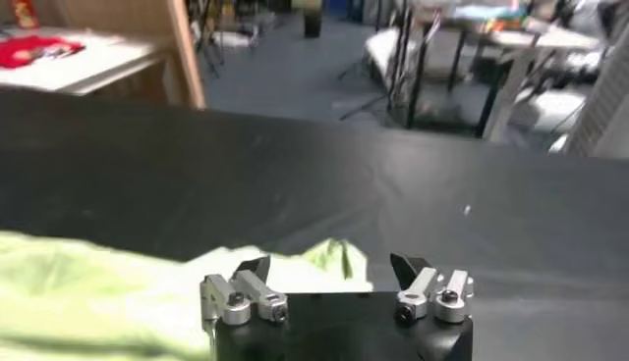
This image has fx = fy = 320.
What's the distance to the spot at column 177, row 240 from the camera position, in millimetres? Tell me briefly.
354 mm from the camera.
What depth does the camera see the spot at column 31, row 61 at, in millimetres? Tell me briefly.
Close to 859 mm.
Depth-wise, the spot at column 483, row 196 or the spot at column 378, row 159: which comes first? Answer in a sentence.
The spot at column 483, row 196 is in front.
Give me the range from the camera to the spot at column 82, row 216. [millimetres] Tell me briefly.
381 mm, roughly.
